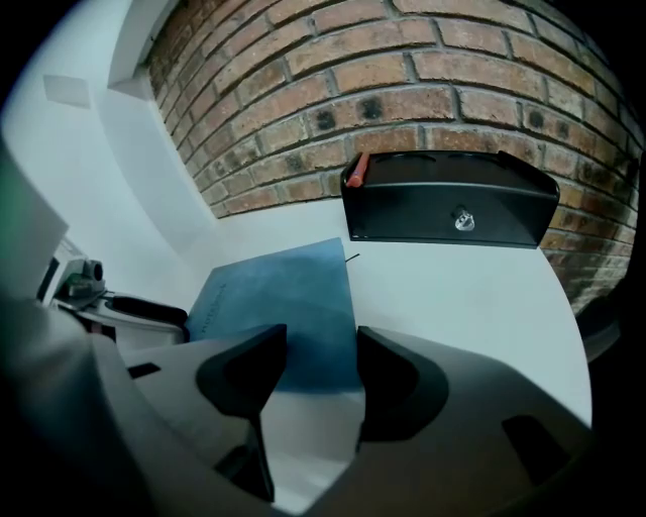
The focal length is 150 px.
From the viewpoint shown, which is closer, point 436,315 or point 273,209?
point 436,315

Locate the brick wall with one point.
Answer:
(403, 92)

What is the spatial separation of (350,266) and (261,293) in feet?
0.31

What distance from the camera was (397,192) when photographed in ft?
0.42

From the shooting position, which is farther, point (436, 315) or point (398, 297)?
point (398, 297)

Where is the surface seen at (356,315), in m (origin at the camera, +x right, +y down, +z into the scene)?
(0.027, 0.048, 0.113)

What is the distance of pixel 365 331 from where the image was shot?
86 millimetres

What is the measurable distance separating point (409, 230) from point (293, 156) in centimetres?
26.0

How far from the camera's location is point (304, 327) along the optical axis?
11.1 cm

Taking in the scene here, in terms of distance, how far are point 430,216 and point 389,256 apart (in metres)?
0.06

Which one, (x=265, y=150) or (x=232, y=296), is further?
(x=265, y=150)

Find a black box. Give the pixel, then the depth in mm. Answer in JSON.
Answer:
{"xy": [449, 212], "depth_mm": 117}

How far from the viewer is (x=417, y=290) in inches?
4.60

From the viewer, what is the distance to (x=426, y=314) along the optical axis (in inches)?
3.92

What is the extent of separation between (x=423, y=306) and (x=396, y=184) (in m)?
0.11

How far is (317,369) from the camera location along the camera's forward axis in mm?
94

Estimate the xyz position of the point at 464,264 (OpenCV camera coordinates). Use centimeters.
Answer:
(13.8, 1.0, 11.6)

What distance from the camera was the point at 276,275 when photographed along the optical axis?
147 millimetres

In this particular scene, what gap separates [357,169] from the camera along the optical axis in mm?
146
